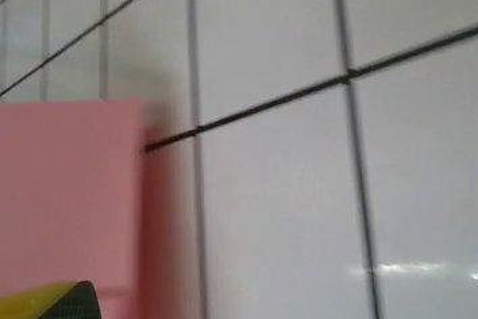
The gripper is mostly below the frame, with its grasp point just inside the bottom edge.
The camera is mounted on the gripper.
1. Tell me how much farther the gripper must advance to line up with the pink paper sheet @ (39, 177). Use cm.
15.6 centimetres
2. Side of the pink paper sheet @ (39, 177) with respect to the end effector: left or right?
left
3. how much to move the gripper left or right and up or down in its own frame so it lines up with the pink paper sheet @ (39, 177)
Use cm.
left by 13.5 centimetres, down by 7.8 centimetres
